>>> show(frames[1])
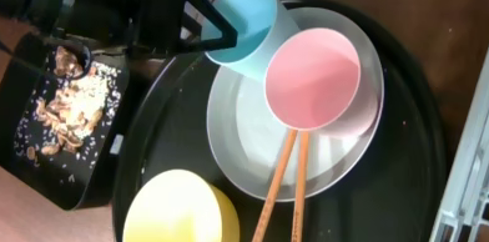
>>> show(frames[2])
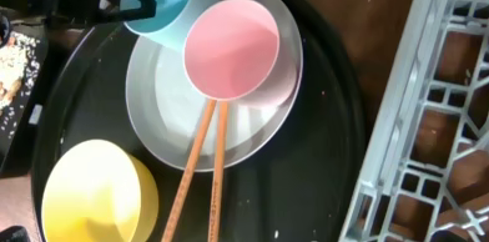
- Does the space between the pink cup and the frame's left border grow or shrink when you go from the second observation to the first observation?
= grow
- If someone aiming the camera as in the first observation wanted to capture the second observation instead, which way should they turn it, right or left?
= right
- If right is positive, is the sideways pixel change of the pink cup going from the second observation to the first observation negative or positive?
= positive
